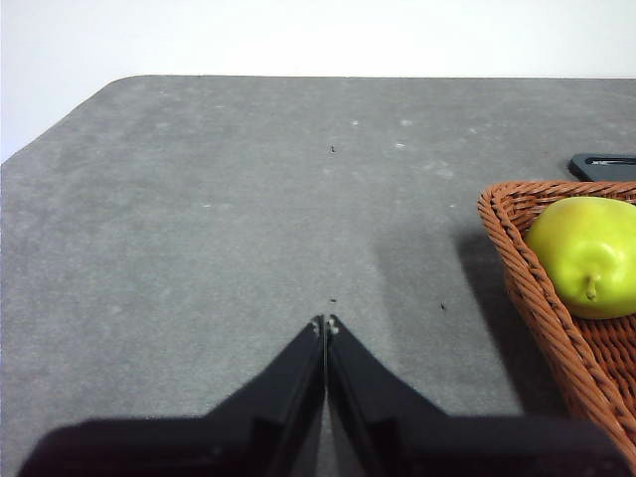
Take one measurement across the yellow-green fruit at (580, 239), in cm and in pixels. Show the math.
Actual span ≈ 7.0 cm
Edges: (580, 196), (580, 317)
Span in pixels = 317 − 196 = 121 px
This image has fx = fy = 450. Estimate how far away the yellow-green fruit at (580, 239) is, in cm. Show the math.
Depth = focal length × actual span / span in pixels = 450 × 7.0 / 121 = 26.0 cm
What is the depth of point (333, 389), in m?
0.108
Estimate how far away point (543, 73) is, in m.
0.727
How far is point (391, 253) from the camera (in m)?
0.350
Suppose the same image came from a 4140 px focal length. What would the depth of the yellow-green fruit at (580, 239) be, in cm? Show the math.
Depth = focal length × actual span / span in pixels = 4140 × 7.0 / 121 = 239.5 cm
